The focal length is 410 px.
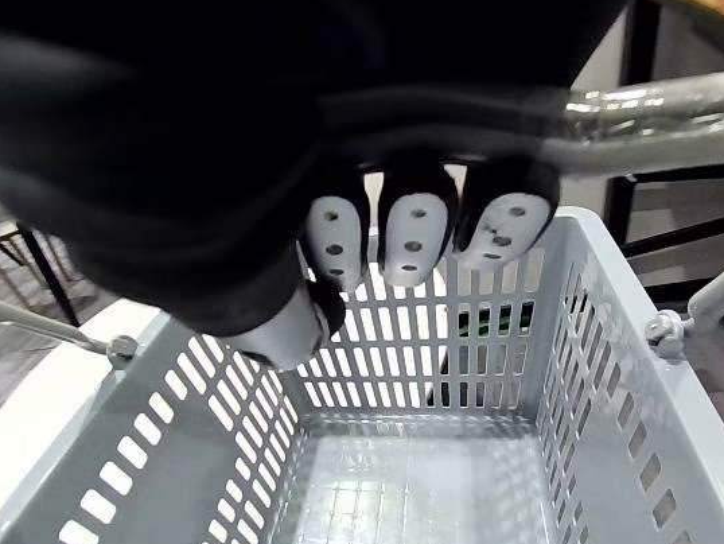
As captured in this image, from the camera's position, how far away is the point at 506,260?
0.089 metres

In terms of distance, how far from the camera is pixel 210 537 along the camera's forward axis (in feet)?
0.777

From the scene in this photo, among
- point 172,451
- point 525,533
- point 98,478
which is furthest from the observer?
point 525,533

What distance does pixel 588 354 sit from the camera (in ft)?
0.719

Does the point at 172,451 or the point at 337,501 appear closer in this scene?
the point at 172,451

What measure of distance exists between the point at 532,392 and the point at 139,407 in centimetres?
28.4

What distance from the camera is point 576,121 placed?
6.6 centimetres

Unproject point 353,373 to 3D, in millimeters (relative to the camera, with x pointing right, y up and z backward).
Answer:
(-8, -89, -350)

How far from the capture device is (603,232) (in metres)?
0.222

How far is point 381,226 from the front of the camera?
82mm

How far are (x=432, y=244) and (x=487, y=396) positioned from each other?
0.294m

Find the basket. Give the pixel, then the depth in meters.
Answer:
[503, 352], 0.320 meters

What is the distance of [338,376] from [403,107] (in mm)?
313

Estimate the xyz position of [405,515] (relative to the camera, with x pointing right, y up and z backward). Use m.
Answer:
(0.034, -0.188, -0.305)

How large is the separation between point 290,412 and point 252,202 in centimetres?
33.9

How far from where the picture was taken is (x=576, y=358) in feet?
0.780

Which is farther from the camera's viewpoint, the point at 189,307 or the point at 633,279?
the point at 633,279

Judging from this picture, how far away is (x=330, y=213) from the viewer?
75mm
